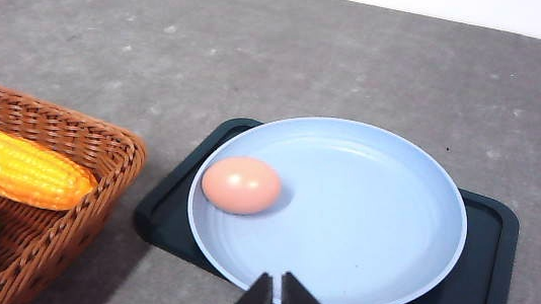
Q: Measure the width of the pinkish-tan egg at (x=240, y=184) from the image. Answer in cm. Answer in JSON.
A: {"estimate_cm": 5.9}
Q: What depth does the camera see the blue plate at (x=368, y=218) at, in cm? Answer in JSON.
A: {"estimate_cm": 35.2}
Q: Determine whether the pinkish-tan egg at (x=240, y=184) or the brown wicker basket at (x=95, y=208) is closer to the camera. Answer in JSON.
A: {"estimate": "brown wicker basket"}
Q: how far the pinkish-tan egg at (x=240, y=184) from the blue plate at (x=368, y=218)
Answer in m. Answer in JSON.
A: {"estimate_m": 0.102}
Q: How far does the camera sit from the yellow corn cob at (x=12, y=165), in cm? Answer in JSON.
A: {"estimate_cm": 32.1}
